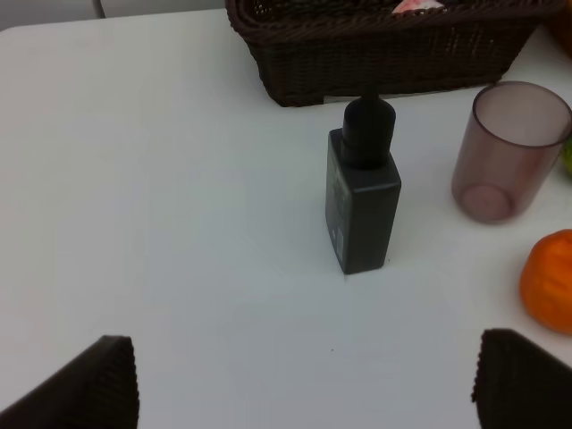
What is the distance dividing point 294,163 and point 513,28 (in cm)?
23.1

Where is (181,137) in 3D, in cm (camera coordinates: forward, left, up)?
(53.4, 10.1, 7.2)

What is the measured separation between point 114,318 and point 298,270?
144 millimetres

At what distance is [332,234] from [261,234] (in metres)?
0.06

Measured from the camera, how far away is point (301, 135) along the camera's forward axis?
0.53m

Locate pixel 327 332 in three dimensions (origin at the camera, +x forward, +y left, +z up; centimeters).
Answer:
(39.8, -3.1, -8.9)

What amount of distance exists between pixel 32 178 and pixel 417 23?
370mm

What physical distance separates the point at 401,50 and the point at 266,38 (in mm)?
129

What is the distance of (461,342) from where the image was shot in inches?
15.42

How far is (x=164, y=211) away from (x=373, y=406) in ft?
0.78

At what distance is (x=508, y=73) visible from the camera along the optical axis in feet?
1.91

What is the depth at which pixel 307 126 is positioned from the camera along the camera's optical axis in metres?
0.54

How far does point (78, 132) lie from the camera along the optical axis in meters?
0.54

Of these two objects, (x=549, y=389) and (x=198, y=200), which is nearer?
(x=549, y=389)

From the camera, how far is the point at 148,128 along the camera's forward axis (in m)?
0.54

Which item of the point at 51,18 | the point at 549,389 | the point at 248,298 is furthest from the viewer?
the point at 51,18

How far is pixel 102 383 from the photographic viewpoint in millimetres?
93

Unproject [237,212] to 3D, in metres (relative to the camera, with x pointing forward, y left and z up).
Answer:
(0.472, 0.041, -0.001)

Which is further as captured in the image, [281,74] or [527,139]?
[281,74]

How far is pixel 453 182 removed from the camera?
0.47 meters

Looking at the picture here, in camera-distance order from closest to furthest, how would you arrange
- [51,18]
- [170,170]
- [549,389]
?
[549,389], [170,170], [51,18]

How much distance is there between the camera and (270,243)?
1.478 ft

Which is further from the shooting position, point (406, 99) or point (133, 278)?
point (406, 99)
